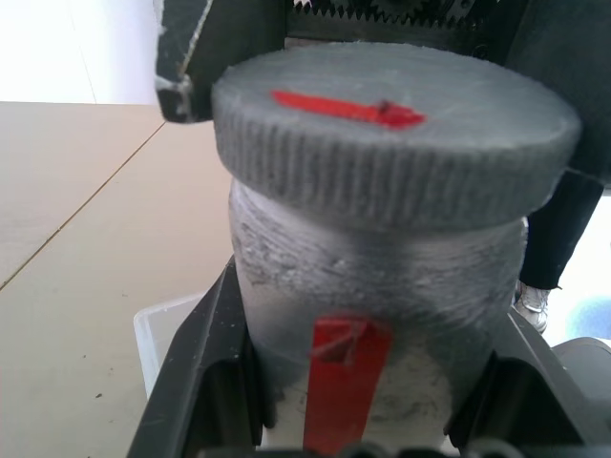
Of the two, the lid near (396,144) and pixel (66,296), the one nearest the camera is the lid near (396,144).
In camera coordinates, pixel (385,430) has a depth of 63 mm.
The picture puts pixel (400,118) at a depth of 51 mm.
The distance between the lens and pixel (316,414) is 61 mm.
In the real scene, pixel (66,296) and the lid near (396,144) are separated by 300 mm, point to point.
Pixel (525,331) is at a depth of 67 mm.
Pixel (62,390) sits 209 mm from the camera.
Along the camera's viewing axis, pixel (460,153) is 46 mm out.
